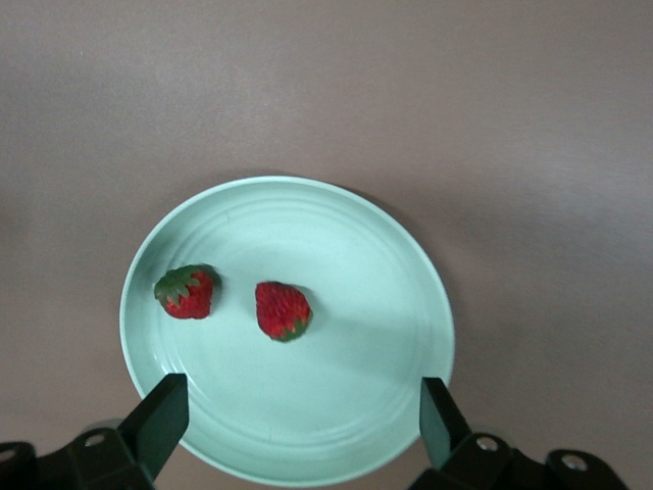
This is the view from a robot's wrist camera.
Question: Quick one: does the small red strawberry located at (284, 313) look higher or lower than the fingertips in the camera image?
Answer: higher

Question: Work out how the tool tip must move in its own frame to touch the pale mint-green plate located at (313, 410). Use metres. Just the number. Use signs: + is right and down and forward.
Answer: -0.001, 0.055, 0.096

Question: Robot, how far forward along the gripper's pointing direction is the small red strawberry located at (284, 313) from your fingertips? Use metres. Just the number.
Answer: 0.061

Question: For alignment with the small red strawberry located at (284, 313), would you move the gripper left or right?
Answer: left

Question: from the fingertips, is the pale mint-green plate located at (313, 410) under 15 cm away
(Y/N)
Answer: Y

